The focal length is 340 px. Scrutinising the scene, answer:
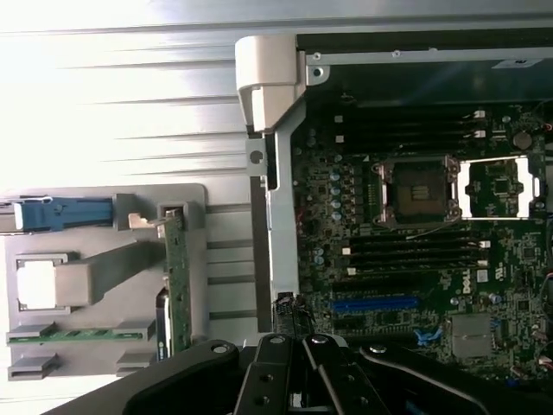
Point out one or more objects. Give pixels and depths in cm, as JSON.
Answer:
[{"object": "gpu", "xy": [174, 276], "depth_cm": 30.8}]

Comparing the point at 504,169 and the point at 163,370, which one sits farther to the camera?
the point at 504,169

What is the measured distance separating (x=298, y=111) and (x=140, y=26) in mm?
257

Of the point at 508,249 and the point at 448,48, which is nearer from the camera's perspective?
the point at 448,48

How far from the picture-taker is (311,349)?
10.3cm

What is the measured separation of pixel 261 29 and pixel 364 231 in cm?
24.6

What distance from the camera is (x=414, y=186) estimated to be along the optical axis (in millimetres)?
362

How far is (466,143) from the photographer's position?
0.360 metres

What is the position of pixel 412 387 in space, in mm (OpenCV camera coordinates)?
(36, 47, 90)

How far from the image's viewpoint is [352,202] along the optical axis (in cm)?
36.1

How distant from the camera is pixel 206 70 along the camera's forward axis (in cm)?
37.1

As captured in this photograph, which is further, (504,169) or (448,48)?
(504,169)

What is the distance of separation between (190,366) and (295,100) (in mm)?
168

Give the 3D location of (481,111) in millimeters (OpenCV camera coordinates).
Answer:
(211, -102, 345)

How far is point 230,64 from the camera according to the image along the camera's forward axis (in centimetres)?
37.1

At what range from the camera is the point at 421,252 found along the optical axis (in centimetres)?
36.4

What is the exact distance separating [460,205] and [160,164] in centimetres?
32.6

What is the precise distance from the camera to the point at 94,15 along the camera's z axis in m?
0.368
